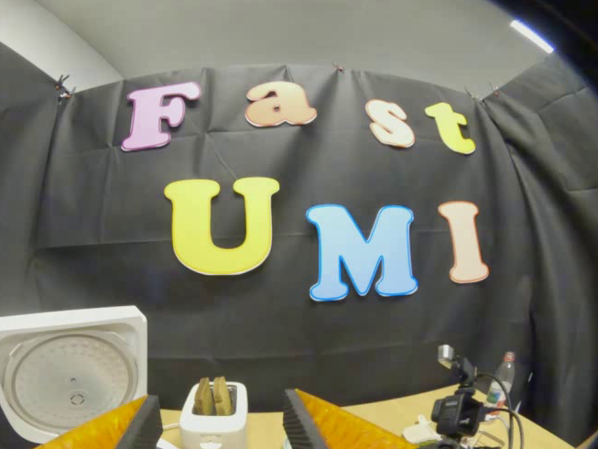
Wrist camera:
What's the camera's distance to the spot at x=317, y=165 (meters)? 0.937 m
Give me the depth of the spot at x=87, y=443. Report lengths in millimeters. 58 mm
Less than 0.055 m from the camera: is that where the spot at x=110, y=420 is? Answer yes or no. no
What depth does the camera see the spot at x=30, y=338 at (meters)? 0.212 m
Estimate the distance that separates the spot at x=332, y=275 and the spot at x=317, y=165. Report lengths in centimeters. 39.3 cm
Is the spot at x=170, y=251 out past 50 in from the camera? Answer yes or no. no
